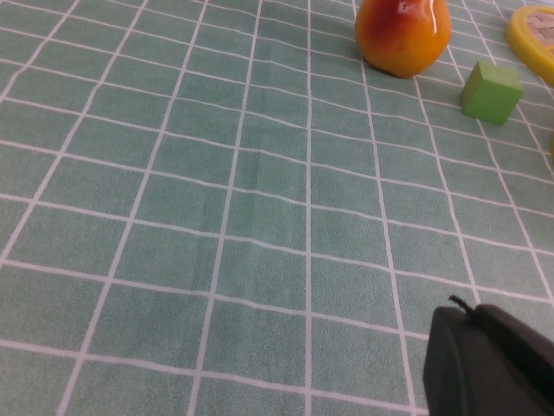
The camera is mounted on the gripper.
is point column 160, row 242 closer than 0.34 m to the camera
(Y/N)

Y

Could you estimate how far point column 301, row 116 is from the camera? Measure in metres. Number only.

0.382

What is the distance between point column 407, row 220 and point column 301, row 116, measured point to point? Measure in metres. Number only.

0.112

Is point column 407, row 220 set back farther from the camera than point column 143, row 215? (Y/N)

Y

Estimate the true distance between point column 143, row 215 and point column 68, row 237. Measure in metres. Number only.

0.040

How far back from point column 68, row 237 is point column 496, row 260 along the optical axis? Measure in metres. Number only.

0.067

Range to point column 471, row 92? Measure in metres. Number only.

0.437

